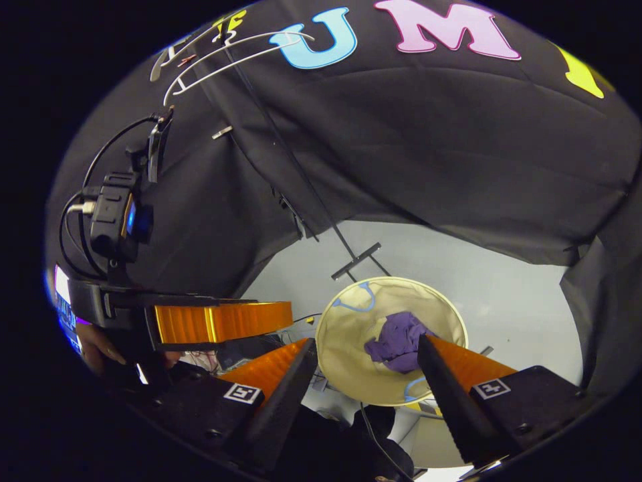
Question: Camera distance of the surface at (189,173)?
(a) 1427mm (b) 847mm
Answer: b

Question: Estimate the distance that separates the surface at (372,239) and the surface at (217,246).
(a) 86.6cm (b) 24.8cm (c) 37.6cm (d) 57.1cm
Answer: a

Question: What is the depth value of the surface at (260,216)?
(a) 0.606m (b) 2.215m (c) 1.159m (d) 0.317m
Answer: c

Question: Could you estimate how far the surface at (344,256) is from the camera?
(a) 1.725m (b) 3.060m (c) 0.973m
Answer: c

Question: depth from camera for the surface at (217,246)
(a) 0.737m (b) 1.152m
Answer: b

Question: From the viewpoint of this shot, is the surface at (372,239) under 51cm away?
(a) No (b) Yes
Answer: a

